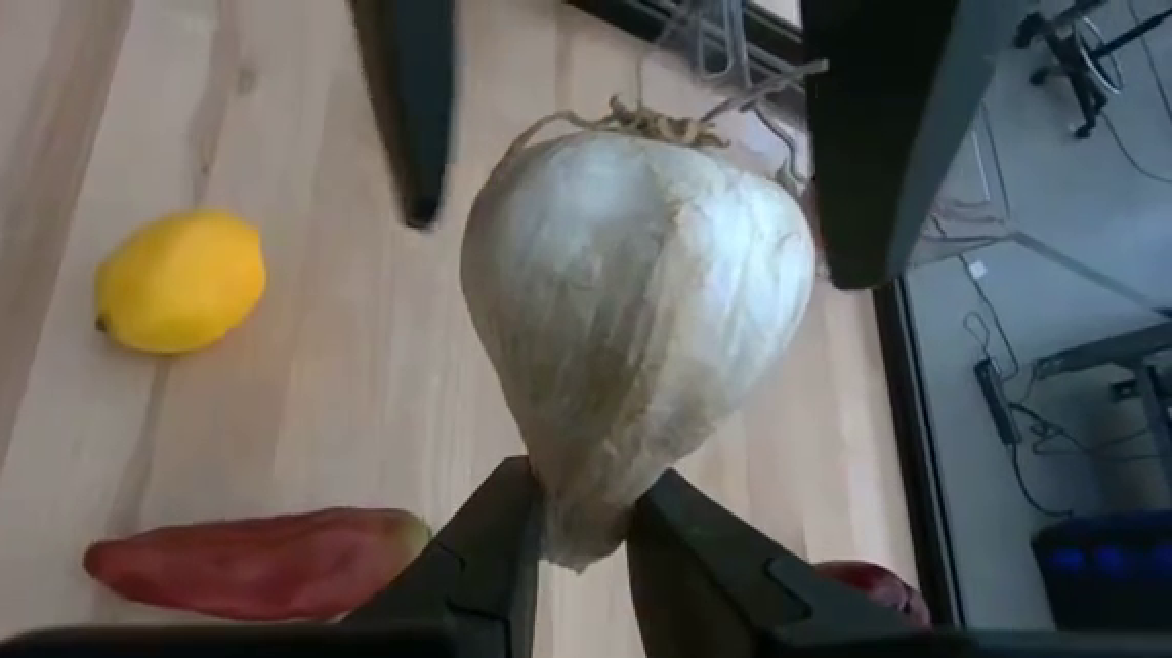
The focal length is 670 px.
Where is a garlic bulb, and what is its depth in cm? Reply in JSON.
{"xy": [640, 255], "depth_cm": 6.8}
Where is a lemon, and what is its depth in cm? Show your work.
Position in the image: (181, 277)
Endpoints: (172, 216), (187, 350)
Span in pixels = sqrt((187 - 172)^2 + (350 - 216)^2) = 135 px
Physical span ≈ 5.1 cm
Depth = focal length * physical span / span in pixels = 670 * 5.1 / 135 = 25.3 cm
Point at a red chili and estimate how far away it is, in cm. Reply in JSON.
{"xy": [285, 566], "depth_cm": 24.8}
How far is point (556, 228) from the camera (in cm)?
7.1
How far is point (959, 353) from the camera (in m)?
2.216
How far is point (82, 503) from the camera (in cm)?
24.9
